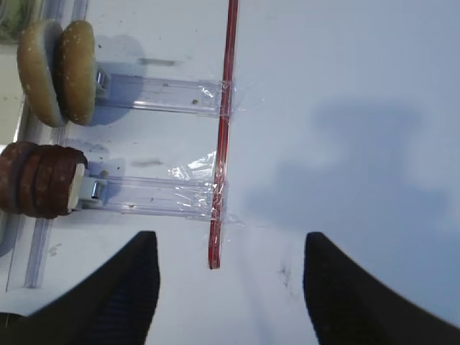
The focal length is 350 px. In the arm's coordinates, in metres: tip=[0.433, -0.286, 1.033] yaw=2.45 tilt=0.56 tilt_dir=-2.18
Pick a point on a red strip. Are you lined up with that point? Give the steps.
Red strip: at (228, 60)
Going straight down, the gripper lands at: (241, 236)
Error right in the picture ≈ -0.014 m
Error up in the picture ≈ 0.187 m
Picture right, in the arm's axes = (cos(yaw), sin(yaw)) = (cos(2.45), sin(2.45)) = (-0.770, 0.638)
Picture up, in the arm's axes = (-sin(yaw), cos(yaw)) = (-0.638, -0.770)
Move = error right × picture right + error up × picture up = -0.014 × (-0.770, 0.638) + 0.187 × (-0.638, -0.770) = (-0.109, -0.153) m
Goal = tip + move = (0.433, -0.286) + (-0.109, -0.153) = (0.324, -0.439) m
Length of the move = √((-0.109)² + (-0.153)²) = 0.188 m
Lined up (within 0.02 m)? 0.188 ≥ 0.02, so no
